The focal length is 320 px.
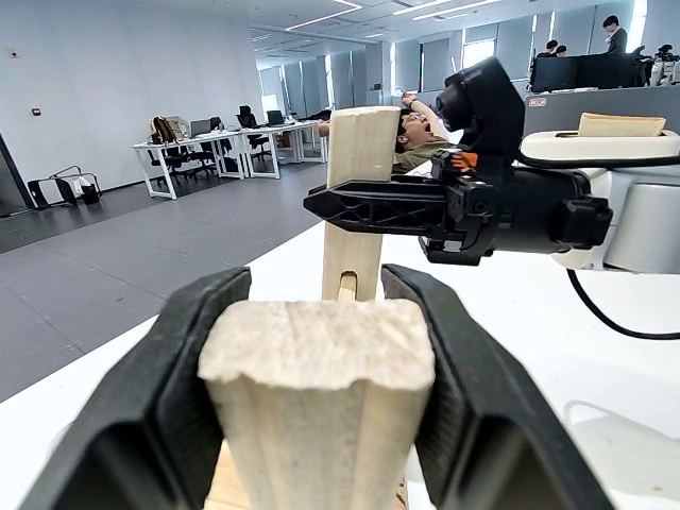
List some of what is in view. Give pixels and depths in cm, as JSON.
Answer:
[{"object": "upright leg", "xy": [357, 154], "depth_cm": 17.4}]

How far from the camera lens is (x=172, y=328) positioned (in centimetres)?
6.3

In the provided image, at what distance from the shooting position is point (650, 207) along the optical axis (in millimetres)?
158

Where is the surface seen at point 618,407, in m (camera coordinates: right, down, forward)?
(0.233, 0.116, 0.264)

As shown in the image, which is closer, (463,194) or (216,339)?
(216,339)

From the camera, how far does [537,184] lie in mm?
168

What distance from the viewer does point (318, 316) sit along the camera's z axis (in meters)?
0.07

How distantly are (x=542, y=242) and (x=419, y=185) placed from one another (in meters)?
0.07

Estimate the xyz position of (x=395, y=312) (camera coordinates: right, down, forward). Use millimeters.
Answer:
(13, 10, 68)

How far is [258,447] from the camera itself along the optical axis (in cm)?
6.6

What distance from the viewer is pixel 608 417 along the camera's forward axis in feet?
0.84

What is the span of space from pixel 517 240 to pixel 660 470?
0.20 m

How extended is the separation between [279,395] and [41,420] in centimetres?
39.7

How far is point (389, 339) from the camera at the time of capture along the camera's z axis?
6.3 centimetres

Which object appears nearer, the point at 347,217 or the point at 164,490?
the point at 164,490

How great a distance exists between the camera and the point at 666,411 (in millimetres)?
254

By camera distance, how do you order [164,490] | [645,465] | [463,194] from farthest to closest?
[645,465] > [463,194] > [164,490]

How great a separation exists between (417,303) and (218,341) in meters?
0.04
